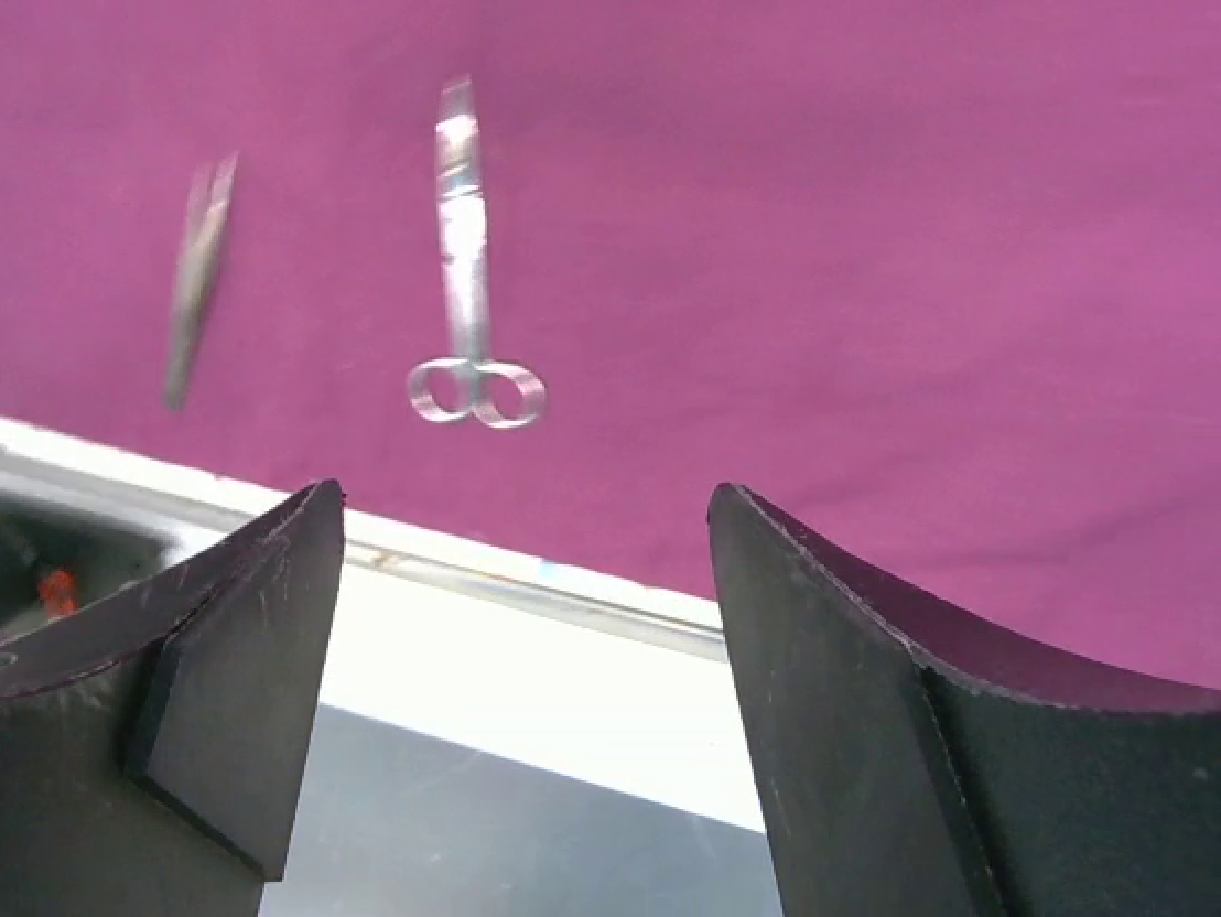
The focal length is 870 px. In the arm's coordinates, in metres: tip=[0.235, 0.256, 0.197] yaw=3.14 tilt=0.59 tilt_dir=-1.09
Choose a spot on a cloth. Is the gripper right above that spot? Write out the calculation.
Cloth: at (803, 190)
Where the gripper would land: (684, 280)
Offset right in the picture ~ 0.038 m
Offset up in the picture ~ 0.034 m
Picture right, in the arm's axes = (cos(yaw), sin(yaw)) = (cos(3.14), sin(3.14)) = (-1.000, 0.002)
Picture up, in the arm's axes = (-sin(yaw), cos(yaw)) = (-0.002, -1.000)
Move = offset right * picture right + offset up * picture up = 0.038 * (-1.000, 0.002) + 0.034 * (-0.002, -1.000) = (-0.038, -0.034) m
Target = tip + move = (0.235, 0.256) + (-0.038, -0.034) = (0.197, 0.222) m
Distance to move = sqrt((-0.038)**2 + (-0.034)**2) = 0.051 m
Lined up (within 0.02 m)? 0.051 >= 0.02, so no
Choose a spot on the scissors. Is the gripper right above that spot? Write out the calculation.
Scissors: at (466, 278)
Where the gripper would land: (684, 280)
Offset right in the picture ~ -0.084 m
Offset up in the picture ~ -0.004 m
Picture right, in the arm's axes = (cos(yaw), sin(yaw)) = (cos(3.14), sin(3.14)) = (-1.000, 0.002)
Picture up, in the arm's axes = (-sin(yaw), cos(yaw)) = (-0.002, -1.000)
Move = offset right * picture right + offset up * picture up = -0.084 * (-1.000, 0.002) + (-0.004) * (-0.002, -1.000) = (0.084, 0.004) m
Target = tip + move = (0.235, 0.256) + (0.084, 0.004) = (0.319, 0.260) m
Distance to move = sqrt(0.084**2 + 0.004**2) = 0.084 m
Lined up (within 0.02 m)? 0.084 >= 0.02, so no
